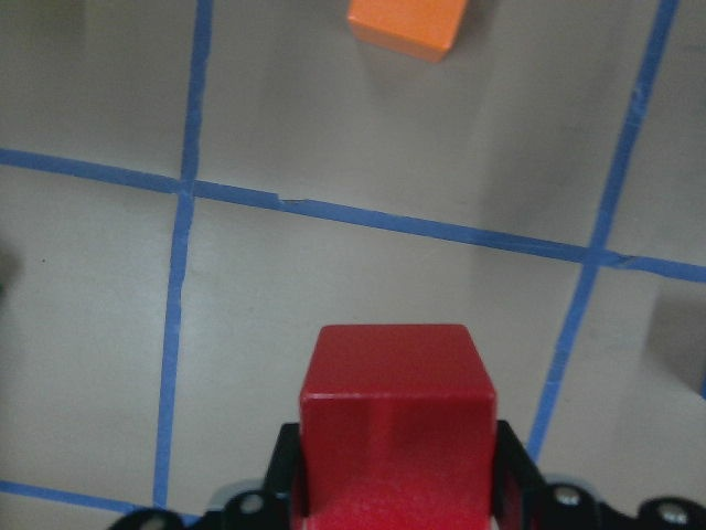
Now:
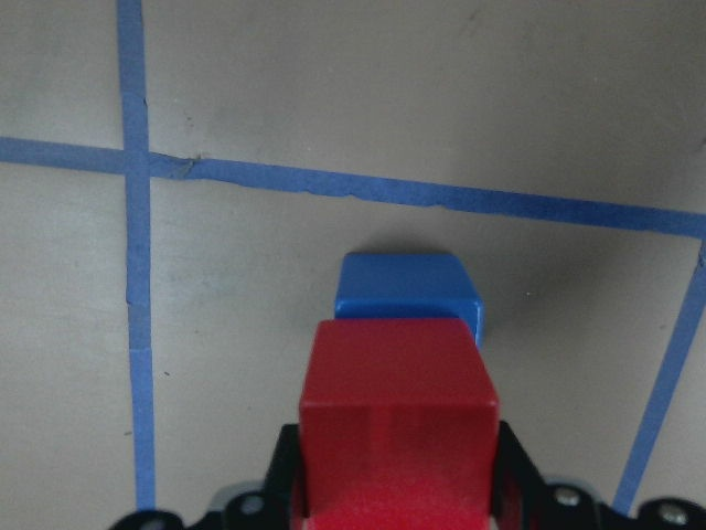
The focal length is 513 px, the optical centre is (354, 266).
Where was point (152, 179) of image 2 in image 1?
[601, 267]
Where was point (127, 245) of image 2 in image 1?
[569, 310]
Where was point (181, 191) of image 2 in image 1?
[619, 276]
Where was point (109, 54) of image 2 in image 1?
[598, 187]
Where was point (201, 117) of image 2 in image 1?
[647, 230]
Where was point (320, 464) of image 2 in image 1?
moved
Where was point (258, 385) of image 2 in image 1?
[633, 414]
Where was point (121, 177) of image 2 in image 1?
[581, 264]
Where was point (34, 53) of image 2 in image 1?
[547, 183]
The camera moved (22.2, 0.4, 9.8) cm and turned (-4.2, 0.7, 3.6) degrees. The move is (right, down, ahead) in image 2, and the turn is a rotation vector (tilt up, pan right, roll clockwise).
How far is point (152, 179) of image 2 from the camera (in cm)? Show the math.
Same point in image 1: (601, 267)
Lens distortion: small
Corrected for the turn = (601, 267) rotated by (4.2, -0.7, -3.6) degrees = (593, 214)
Parallax in x = 593 - 152 = 441 px
Pixels from centre = 593 - 354 = 239 px
Depth = (focal length × move right - pixels from centre × move ahead) / parallax = (513 × 22.2 - 239 × 9.8) / 441 = (11388.6 - 2342.2) / 441 = 9046.4 / 441 = 20.5 cm
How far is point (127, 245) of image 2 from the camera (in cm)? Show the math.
Same point in image 1: (569, 310)
Lens distortion: small
Corrected for the turn = (569, 310) rotated by (4.2, -0.7, -3.6) degrees = (562, 259)
Parallax in x = 562 - 127 = 435 px
Pixels from centre = 562 - 354 = 208 px
Depth = (focal length × move right - pixels from centre × move ahead) / parallax = (513 × 22.2 - 208 × 9.8) / 435 = (11388.6 - 2038.4) / 435 = 9350.2 / 435 = 21.5 cm
